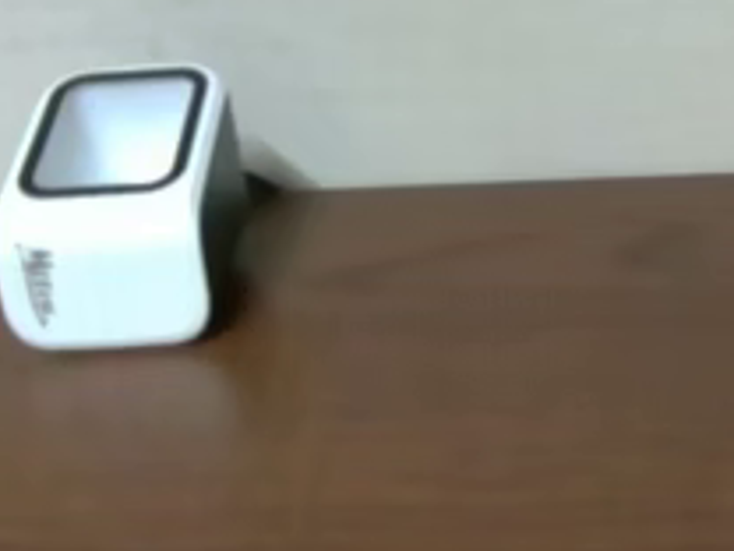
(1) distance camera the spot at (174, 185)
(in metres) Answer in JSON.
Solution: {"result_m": 0.487}
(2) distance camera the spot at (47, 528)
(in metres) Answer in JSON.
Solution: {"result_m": 0.407}
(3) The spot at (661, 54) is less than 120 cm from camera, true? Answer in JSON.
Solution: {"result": true}
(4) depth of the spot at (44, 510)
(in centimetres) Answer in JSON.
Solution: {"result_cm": 41.7}
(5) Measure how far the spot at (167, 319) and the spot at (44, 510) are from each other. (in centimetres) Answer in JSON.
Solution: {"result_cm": 10.5}
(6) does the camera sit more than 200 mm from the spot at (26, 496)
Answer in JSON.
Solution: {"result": true}
